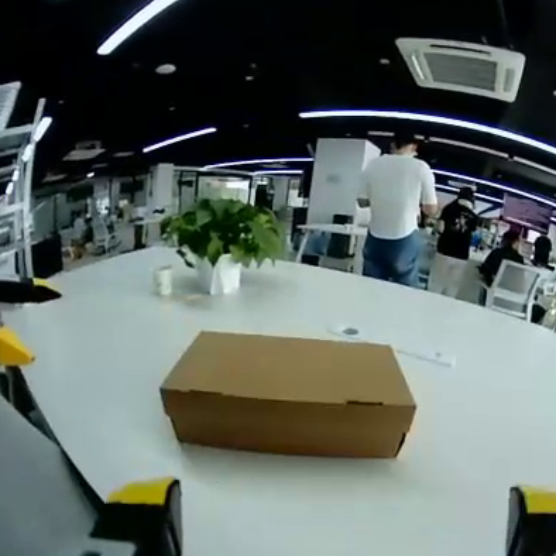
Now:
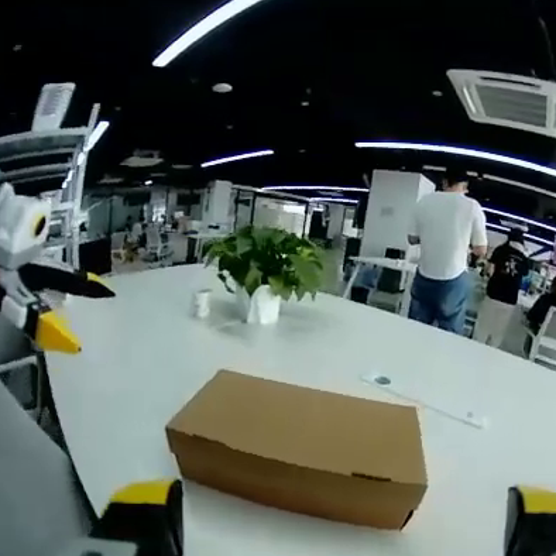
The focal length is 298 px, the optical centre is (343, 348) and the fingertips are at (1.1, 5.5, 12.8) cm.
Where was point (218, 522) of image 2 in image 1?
[215, 475]
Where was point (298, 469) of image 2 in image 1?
[292, 406]
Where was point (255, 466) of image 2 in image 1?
[249, 411]
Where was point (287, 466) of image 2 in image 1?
[281, 404]
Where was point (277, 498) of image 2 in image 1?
[271, 443]
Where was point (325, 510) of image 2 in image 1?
[319, 446]
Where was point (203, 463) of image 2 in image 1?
[198, 420]
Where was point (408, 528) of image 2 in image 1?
[402, 454]
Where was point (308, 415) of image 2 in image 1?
[293, 359]
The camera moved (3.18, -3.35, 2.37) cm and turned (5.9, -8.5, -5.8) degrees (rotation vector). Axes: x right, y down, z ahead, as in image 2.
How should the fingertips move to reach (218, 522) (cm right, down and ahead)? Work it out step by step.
Same point in image 1: (215, 475)
Lens distortion: too large to triangulate
Depth by eye ≈ 27.7 cm
Right of the camera ≈ -14.4 cm
Down from the camera ≈ 19.9 cm
Offset = (right, down, depth) − fingertips = (-14.4, 19.9, 27.7) − (1.1, 5.5, 12.8) = (-15.5, 14.4, 14.9) cm
Would closing now pinch that exact spot? no
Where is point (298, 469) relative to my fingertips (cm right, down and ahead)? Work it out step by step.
Same point in image 1: (292, 406)
Lens distortion: too large to triangulate
Depth by eye ≈ 28.4 cm
Right of the camera ≈ -4.6 cm
Down from the camera ≈ 12.3 cm
Offset = (right, down, depth) − fingertips = (-4.6, 12.3, 28.4) − (1.1, 5.5, 12.8) = (-5.7, 6.8, 15.6) cm
Would closing now pinch that exact spot? no
